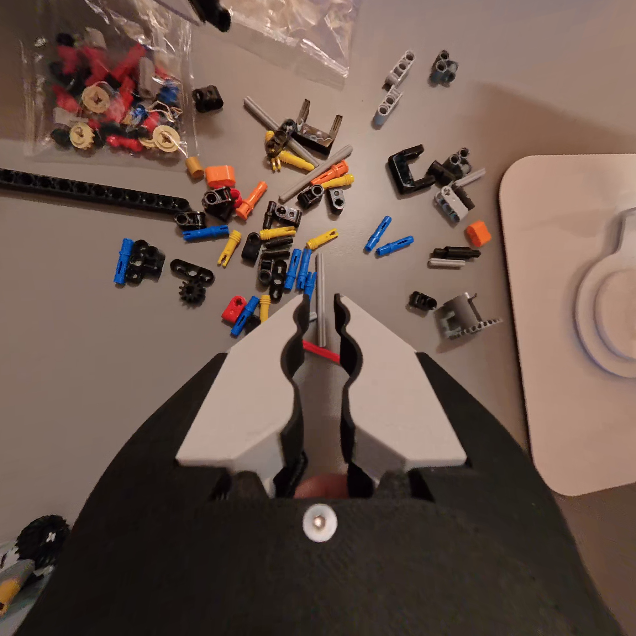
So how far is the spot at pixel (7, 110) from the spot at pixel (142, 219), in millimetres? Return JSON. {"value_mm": 84}
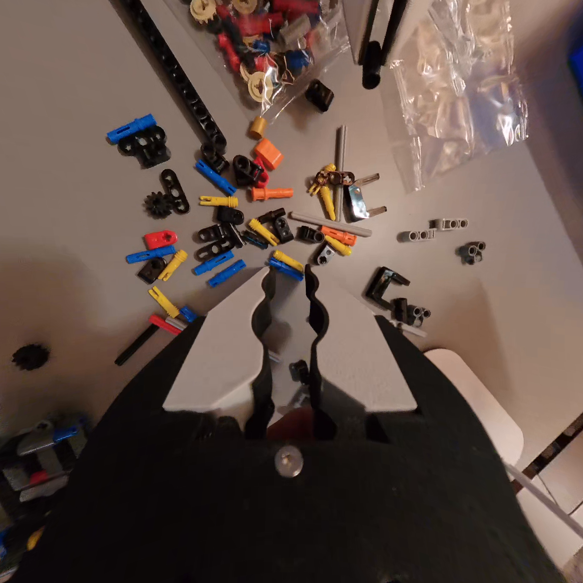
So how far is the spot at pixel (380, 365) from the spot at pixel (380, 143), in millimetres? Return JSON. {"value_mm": 146}
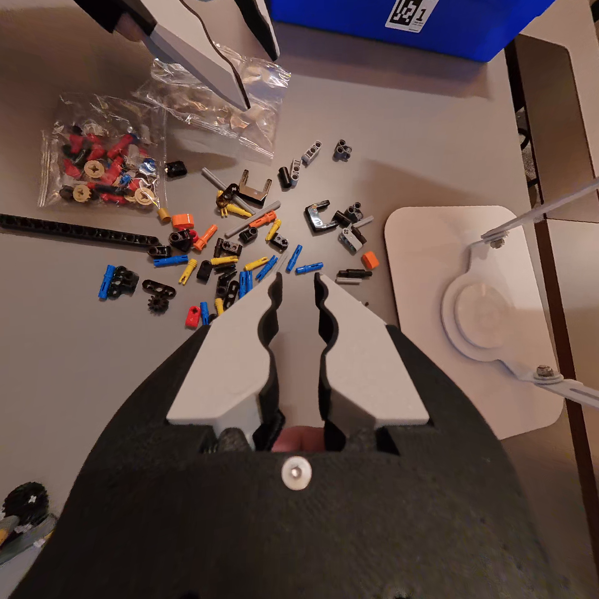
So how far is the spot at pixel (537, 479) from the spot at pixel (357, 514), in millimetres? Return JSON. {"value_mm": 316}
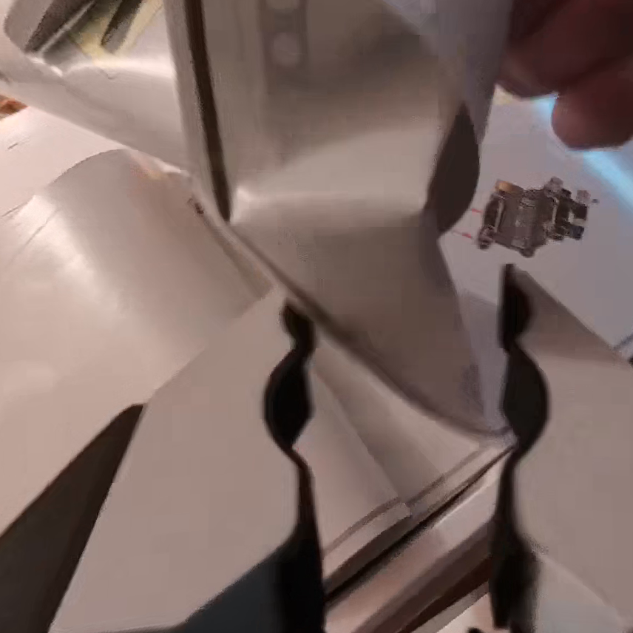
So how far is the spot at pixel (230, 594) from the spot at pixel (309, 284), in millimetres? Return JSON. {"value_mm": 49}
